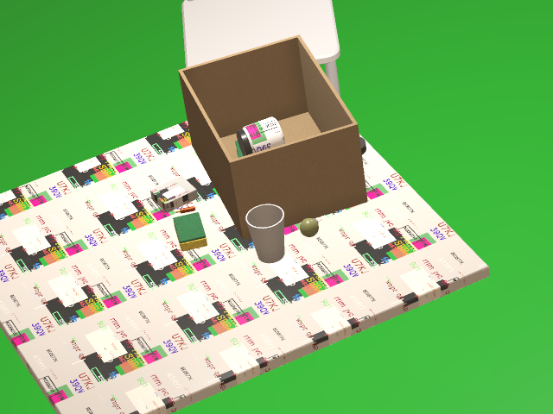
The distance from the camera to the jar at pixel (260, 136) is 17.5 feet.
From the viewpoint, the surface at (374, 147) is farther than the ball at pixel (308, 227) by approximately 5.9 feet.
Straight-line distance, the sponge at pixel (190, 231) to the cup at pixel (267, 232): 0.7 feet.
